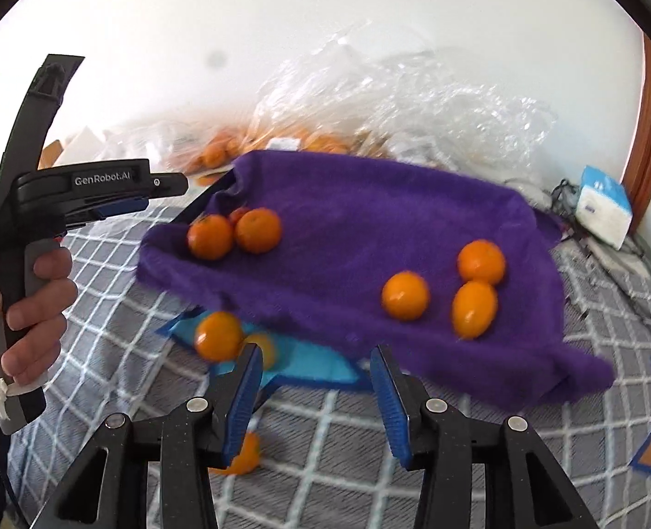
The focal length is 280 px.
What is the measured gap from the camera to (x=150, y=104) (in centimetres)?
46.1

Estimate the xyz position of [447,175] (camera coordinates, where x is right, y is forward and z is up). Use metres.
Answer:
(0.132, 0.277, 0.097)

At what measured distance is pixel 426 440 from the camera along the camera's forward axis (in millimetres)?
63

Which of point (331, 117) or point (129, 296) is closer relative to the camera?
point (129, 296)

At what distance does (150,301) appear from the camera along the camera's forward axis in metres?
0.225

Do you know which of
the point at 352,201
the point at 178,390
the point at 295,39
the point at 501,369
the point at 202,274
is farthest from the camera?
the point at 295,39

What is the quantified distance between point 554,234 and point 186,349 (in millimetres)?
371

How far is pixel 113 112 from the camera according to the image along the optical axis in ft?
1.583

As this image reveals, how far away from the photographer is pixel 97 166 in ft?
0.352

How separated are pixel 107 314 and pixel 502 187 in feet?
1.391

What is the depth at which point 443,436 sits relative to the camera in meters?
0.060

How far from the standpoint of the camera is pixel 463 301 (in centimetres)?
17.5

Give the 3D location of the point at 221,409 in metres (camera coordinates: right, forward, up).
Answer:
(-0.030, 0.070, -0.042)

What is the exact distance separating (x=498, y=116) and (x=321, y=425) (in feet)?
1.252

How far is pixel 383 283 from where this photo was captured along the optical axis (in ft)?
0.715

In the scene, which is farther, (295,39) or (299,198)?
(295,39)

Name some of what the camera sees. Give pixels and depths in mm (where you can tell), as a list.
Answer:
- grey checked cover [339,481]: 124 mm
- purple towel [357,223]: 271 mm
- blue-white box [604,205]

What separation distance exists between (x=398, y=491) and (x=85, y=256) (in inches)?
16.70
